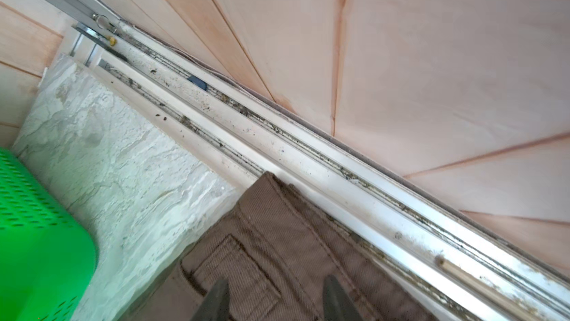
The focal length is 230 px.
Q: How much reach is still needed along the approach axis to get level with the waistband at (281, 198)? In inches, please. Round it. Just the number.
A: 3
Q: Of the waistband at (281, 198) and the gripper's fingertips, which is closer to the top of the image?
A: the waistband at (281, 198)
